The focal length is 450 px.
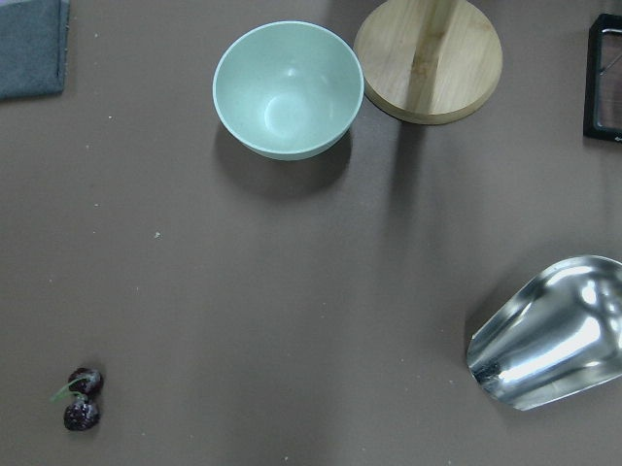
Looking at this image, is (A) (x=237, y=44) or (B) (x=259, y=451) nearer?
(B) (x=259, y=451)

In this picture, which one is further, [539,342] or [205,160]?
[205,160]

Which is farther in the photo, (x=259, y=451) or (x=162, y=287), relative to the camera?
(x=162, y=287)

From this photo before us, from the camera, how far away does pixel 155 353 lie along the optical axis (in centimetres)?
39.8

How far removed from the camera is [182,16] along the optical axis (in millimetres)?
489

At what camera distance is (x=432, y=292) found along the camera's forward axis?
40.3 cm

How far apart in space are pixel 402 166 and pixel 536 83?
165mm

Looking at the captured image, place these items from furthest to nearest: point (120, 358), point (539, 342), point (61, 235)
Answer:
point (61, 235)
point (120, 358)
point (539, 342)

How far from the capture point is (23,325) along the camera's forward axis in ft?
1.34

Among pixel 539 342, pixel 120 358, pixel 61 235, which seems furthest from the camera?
pixel 61 235

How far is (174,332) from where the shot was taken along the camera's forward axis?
402 millimetres

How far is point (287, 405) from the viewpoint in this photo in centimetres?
38.3

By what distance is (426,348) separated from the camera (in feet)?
1.28

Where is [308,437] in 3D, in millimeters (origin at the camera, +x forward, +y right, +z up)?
(376, -3, -172)

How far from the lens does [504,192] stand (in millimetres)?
424

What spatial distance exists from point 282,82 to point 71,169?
0.747ft

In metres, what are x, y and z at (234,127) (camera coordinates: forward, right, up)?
(0.406, -0.070, 0.094)

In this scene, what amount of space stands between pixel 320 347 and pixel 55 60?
1.312ft

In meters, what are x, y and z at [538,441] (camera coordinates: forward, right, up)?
(0.368, 0.186, -0.173)

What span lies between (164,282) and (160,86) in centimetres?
20.7

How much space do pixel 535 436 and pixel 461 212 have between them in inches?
7.85

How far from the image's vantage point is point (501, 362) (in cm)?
37.0

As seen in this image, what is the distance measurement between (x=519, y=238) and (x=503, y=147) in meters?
0.09
